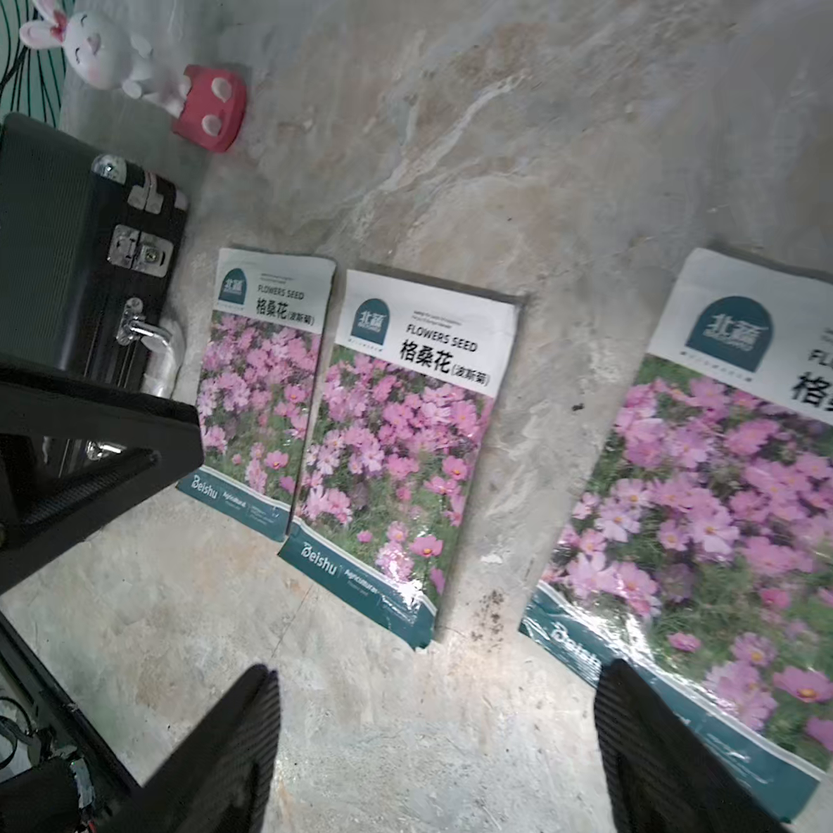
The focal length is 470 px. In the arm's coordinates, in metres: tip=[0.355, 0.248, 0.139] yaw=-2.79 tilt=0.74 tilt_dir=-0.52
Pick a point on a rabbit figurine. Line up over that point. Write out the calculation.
Rabbit figurine: pixel (103, 52)
Going straight down, the gripper lands at: (580, 564)
Error right in the picture: about -0.280 m
Error up in the picture: about 0.286 m
Picture right, in the arm's axes = (cos(yaw), sin(yaw)) = (cos(-2.79), sin(-2.79)) = (-0.939, -0.344)
Picture up, in the arm's axes = (-sin(yaw), cos(yaw)) = (0.344, -0.939)
Move = error right * picture right + error up * picture up = -0.280 * (-0.939, -0.344) + 0.286 * (0.344, -0.939) = (0.361, -0.172) m
Goal = tip + move = (0.355, 0.248) + (0.361, -0.172) = (0.716, 0.076) m
Length of the move = sqrt(0.361^2 + (-0.172)^2) = 0.400 m
Already lined up (within 0.02 m)? 0.400 >= 0.02, so no
